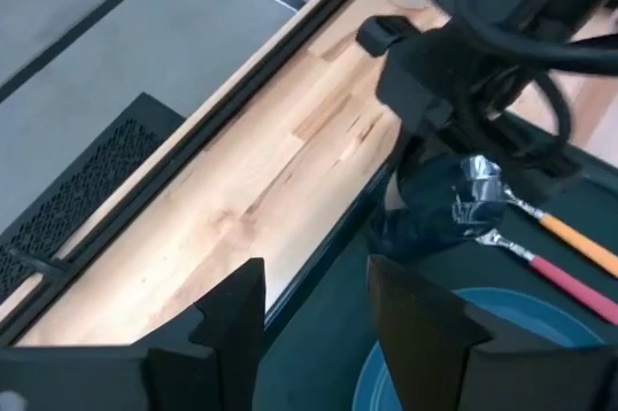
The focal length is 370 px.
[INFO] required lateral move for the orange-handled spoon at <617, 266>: Right.
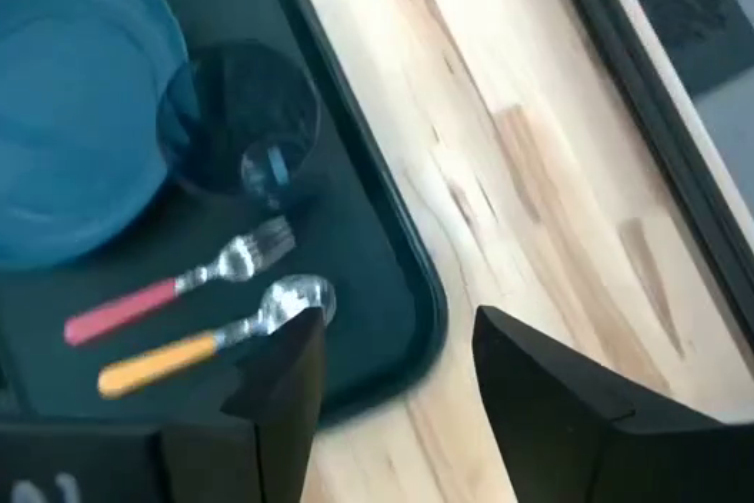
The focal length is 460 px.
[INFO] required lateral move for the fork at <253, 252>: Left.
